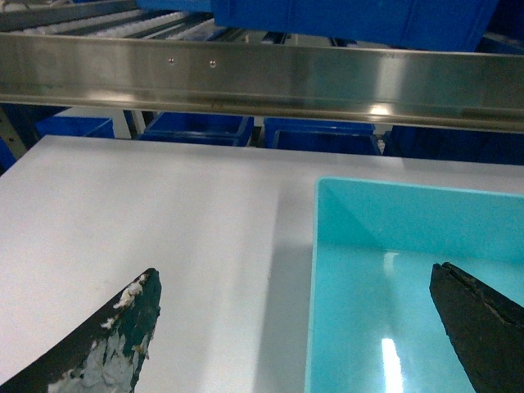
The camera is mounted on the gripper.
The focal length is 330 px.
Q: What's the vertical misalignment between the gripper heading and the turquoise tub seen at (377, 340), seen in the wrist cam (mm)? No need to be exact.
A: Just 209mm down.
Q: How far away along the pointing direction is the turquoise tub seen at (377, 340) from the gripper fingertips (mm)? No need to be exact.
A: 133mm more.
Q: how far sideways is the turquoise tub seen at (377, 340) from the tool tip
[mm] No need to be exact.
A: Approximately 99mm right.
